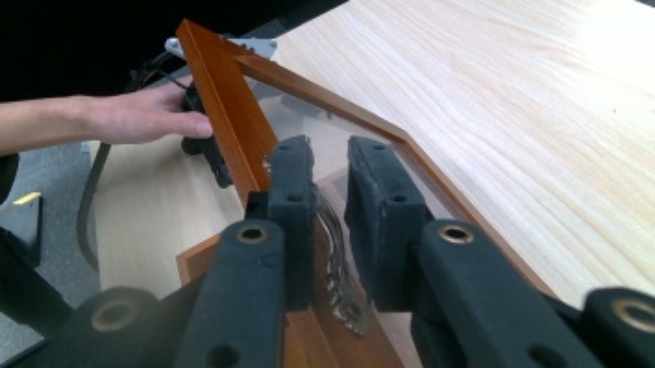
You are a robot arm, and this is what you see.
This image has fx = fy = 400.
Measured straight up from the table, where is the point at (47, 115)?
It's 117 mm up.

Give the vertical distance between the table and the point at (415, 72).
Its height is 0 mm.

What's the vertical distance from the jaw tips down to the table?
The drop is 218 mm.

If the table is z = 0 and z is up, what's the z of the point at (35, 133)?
It's 107 mm up.

